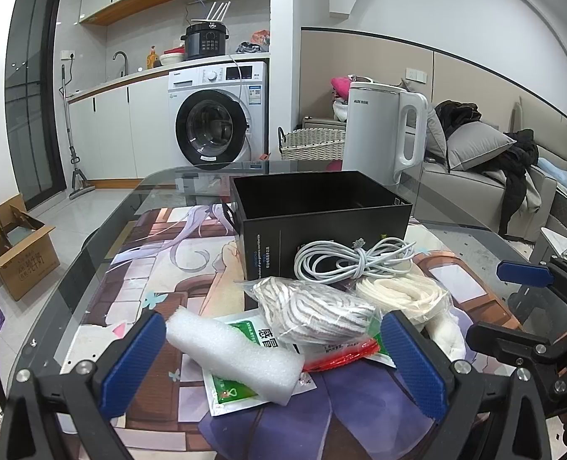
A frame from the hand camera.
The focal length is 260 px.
Distance, the white foam block at column 234, row 354 to the white plush toy at column 449, row 334? Answer in a sentence.
Measured point to point, the white foam block at column 234, row 354 and the white plush toy at column 449, row 334 are 15.7 centimetres apart.
what is distance of the white plush toy at column 449, row 334 to the camera
Answer in a sentence.
The distance between the camera and the white plush toy at column 449, row 334 comes out to 15.4 centimetres.
Let me know how far beyond the white electric kettle at column 384, row 131 point column 100, row 74 sits along the viewing direction. Answer in a sentence.
The range offset of point column 100, row 74 beyond the white electric kettle at column 384, row 131 is 120.8 centimetres.
quick check: point column 428, row 234 or the white foam block at column 234, row 354 closer to cam? Answer in a sentence.
Between point column 428, row 234 and the white foam block at column 234, row 354, the lens is nearest to the white foam block at column 234, row 354.
